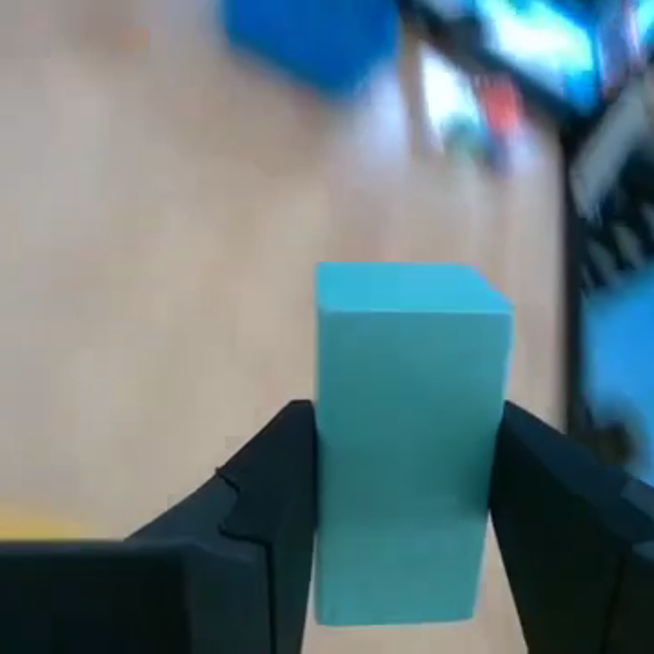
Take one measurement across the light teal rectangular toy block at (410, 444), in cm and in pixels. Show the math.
Actual size ≈ 2.8 cm
Edges: (321, 444), (494, 445)
Size in the image = √((494 − 321)² + (445 − 444)²) = 173 px
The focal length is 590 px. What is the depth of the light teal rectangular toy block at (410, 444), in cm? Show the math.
Distance from the camera = focal length × actual size / size in the image = 590 × 2.8 / 173 = 9.5 cm
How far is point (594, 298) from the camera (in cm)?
58.1
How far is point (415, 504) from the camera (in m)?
0.097
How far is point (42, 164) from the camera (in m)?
0.380
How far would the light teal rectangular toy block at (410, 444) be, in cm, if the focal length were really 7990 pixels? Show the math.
Distance from the camera = focal length × actual size / size in the image = 7990 × 2.8 / 173 = 129.3 cm
